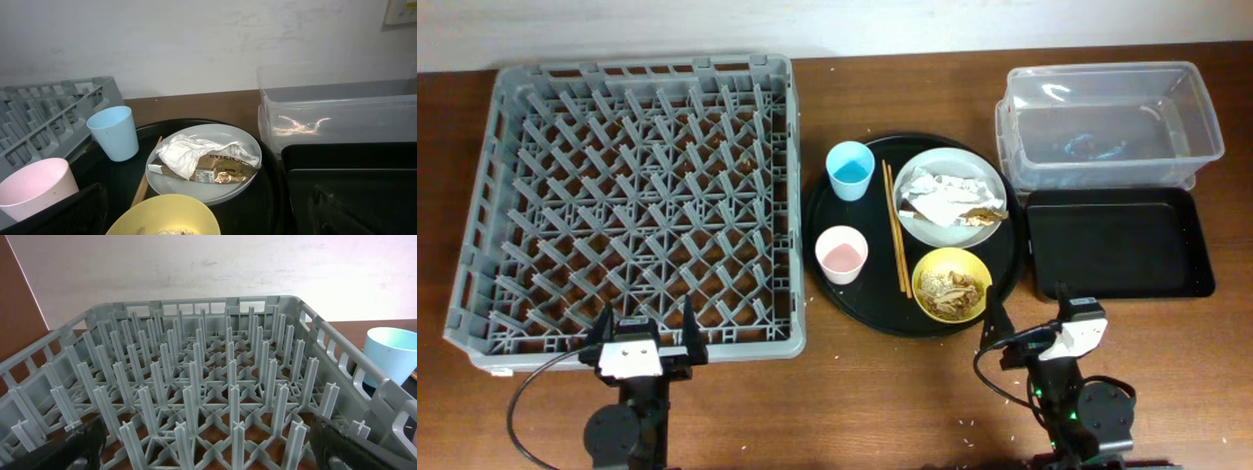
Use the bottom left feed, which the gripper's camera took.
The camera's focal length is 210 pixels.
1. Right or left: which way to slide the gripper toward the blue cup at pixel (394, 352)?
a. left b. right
b.
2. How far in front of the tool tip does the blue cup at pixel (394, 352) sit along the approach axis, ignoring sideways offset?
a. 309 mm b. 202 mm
b.
